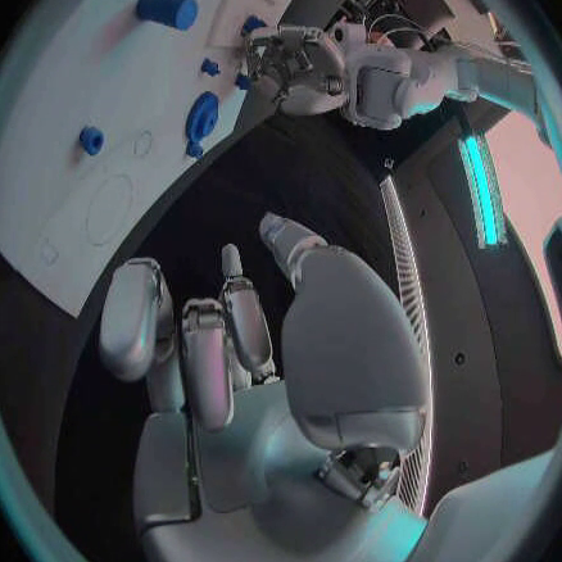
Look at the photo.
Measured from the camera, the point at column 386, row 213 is 189 cm away.
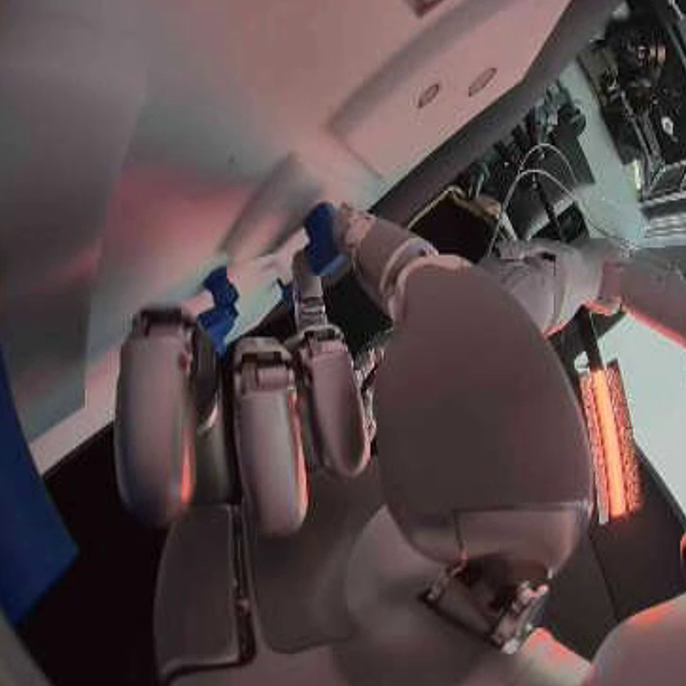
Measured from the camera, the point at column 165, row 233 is 7 cm away.
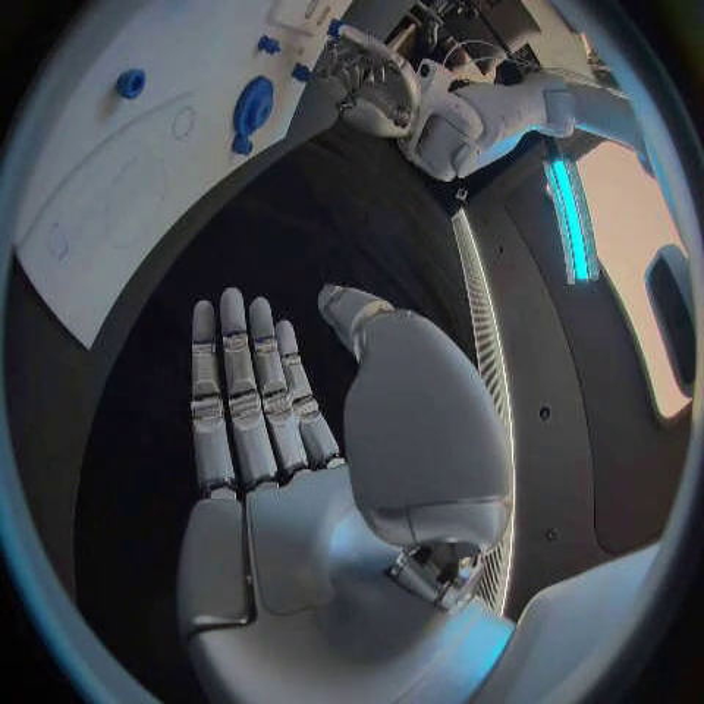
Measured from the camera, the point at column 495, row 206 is 155 cm away.
